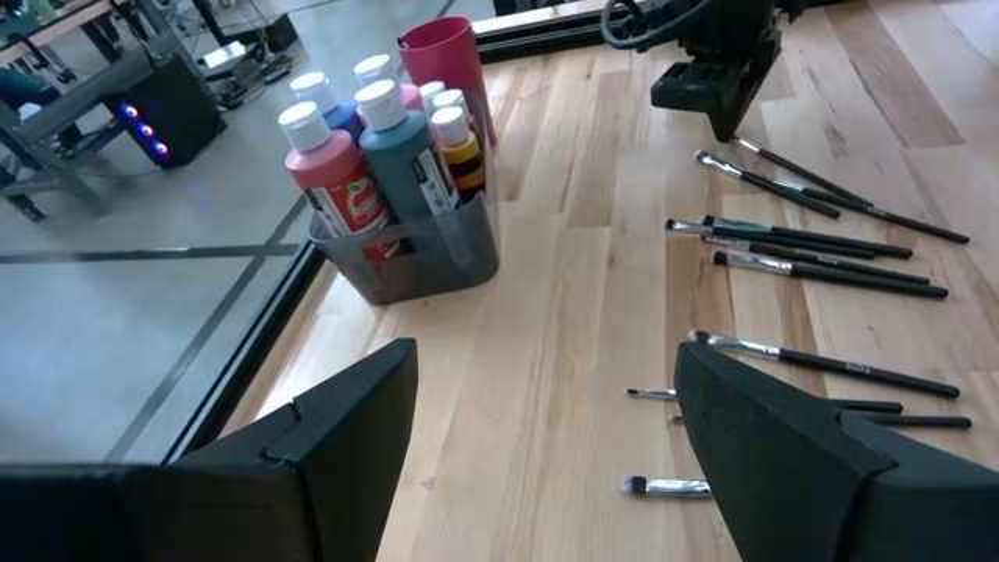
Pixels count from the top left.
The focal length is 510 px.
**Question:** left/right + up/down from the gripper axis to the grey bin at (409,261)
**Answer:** Move the gripper 8 cm to the left and 6 cm down.

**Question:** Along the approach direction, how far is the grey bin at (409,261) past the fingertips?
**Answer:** Estimated 28 cm.

